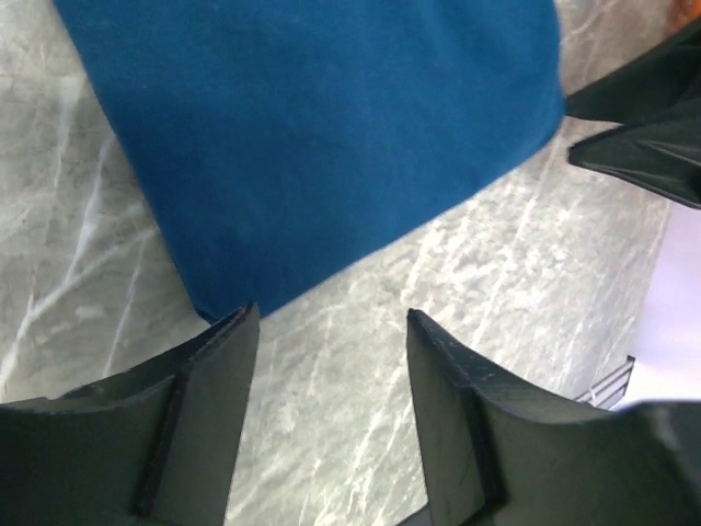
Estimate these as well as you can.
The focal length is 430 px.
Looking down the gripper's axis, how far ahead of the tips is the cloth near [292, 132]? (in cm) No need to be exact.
Around 7 cm forward.

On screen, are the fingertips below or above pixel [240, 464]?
The fingertips appear above pixel [240, 464] in the photo.

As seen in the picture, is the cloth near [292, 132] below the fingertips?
No.

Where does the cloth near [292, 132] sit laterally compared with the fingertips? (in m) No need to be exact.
For the cloth near [292, 132]: 0.02 m to the left.

